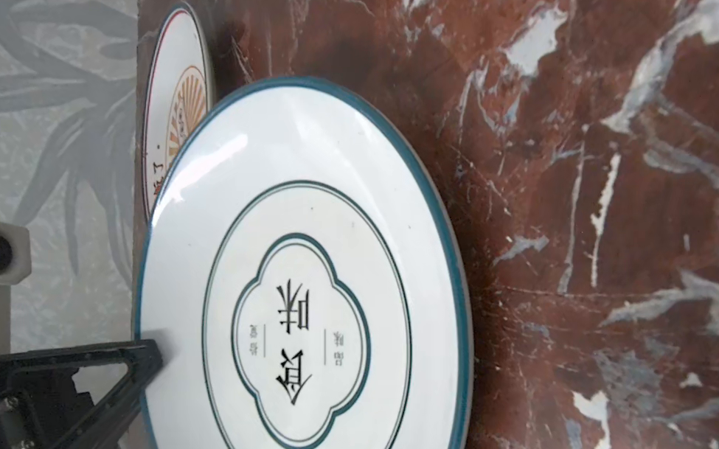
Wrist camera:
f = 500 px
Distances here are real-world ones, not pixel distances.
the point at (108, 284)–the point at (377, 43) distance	577 millimetres
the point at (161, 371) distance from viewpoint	284 millimetres
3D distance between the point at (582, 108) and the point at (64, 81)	656 millimetres
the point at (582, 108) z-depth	132 millimetres
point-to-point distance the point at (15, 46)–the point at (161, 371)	496 millimetres
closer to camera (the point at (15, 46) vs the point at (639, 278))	The point at (639, 278)
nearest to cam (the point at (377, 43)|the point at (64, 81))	The point at (377, 43)
